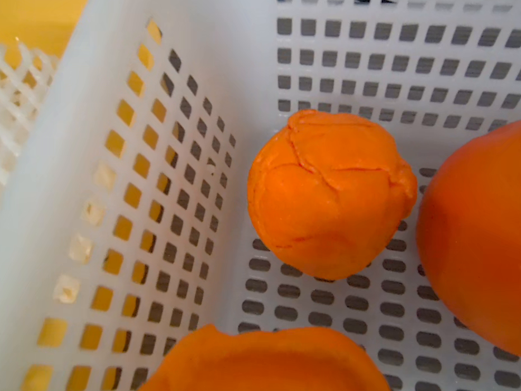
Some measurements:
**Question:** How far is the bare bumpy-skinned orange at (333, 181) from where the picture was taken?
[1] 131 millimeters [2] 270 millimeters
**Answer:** 1

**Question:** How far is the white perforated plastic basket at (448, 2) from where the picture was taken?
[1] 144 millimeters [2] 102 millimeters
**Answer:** 1

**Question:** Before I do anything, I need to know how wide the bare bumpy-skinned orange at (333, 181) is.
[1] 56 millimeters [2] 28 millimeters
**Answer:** 1

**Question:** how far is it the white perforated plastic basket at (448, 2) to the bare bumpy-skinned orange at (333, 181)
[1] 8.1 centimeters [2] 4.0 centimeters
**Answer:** 1

